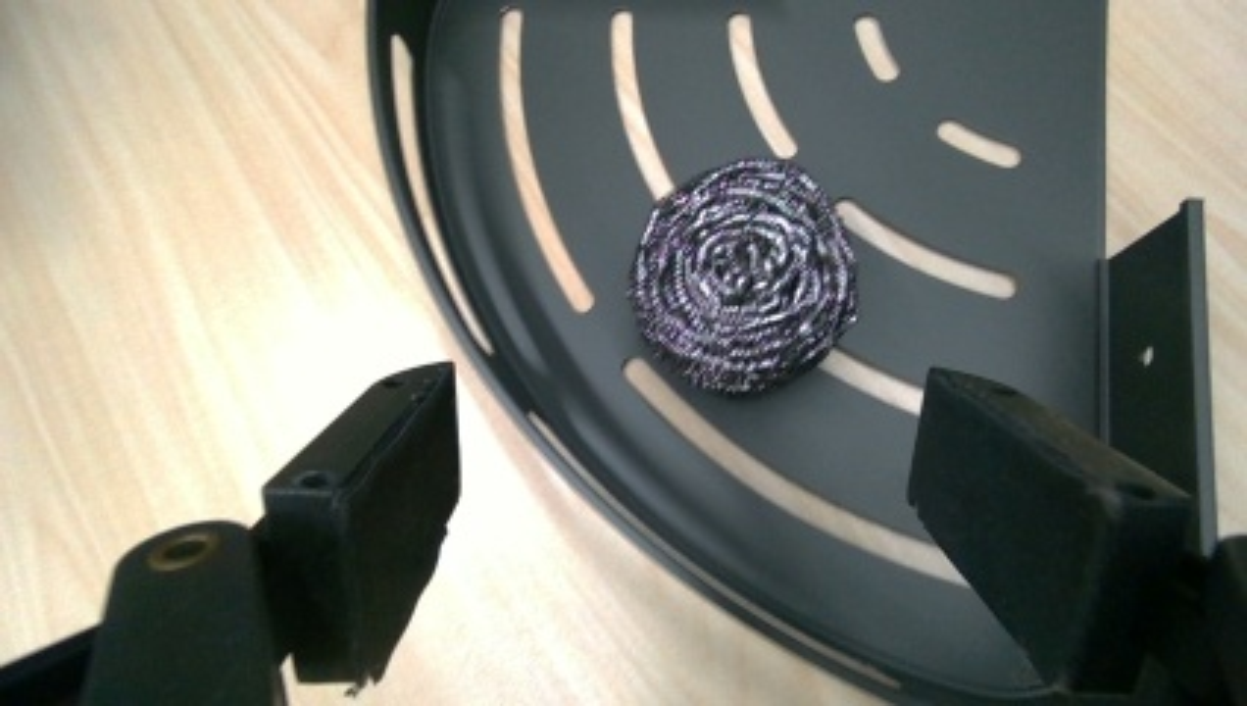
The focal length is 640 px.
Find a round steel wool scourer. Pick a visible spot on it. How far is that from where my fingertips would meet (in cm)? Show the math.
Where the fingertips would meet: at (672, 401), depth ≈ 11.2 cm
Round steel wool scourer: at (742, 283), depth ≈ 15.2 cm
Ahead = object depth - fingertip depth = 15.2 - 11.2 = 4.0 cm
Right of the fingertips ≈ 2.0 cm
Down from the fingertips ≈ -2.5 cm
Distance = sqrt(ahead^2 + right^2 + down^2) = sqrt(4.0^2 + 2.0^2 + (-2.5)^2) = 5.1 cm
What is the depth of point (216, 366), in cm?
21.9
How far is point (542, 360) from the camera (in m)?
0.197
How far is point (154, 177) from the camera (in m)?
0.240
